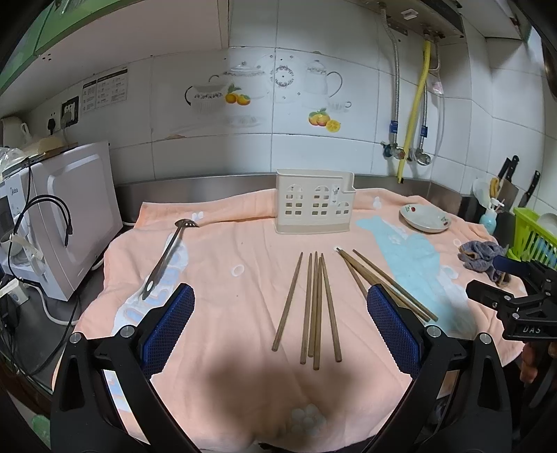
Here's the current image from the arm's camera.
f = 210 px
> Give me the depth of the spot at (179,177).
(a) 31 inches
(b) 14 inches
(c) 20 inches
(d) 9 inches
c
> Could you check if the spot at (240,196) is closer to the camera than 10 inches?
(a) No
(b) Yes
a
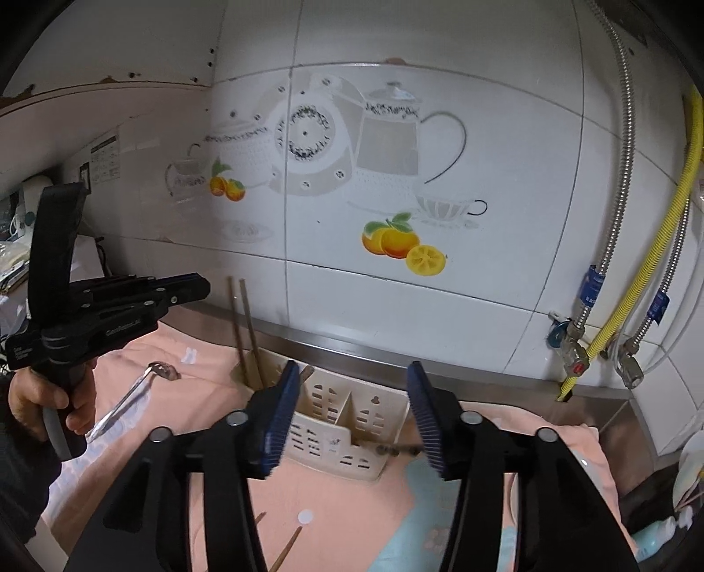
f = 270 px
> Give me the depth of the spot at (327,311).
(a) 31 inches
(b) 15 inches
b
> Could you check if the spot at (423,110) is closer to the camera than 4.6 inches?
(a) No
(b) Yes
a
